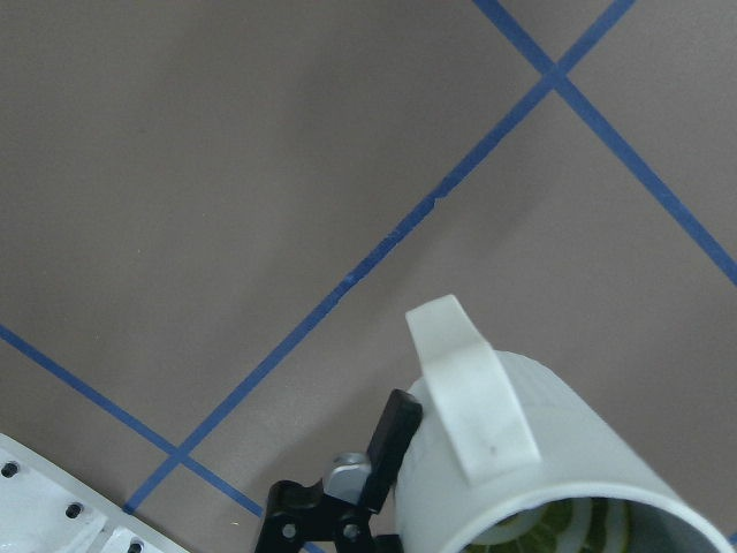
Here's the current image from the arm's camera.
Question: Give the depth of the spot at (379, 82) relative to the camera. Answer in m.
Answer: 0.331 m

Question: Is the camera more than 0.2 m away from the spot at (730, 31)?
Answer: yes

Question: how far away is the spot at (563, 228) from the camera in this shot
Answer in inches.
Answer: 14.1 in

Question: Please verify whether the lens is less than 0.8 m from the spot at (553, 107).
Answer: yes

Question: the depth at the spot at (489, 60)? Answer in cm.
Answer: 32.5 cm

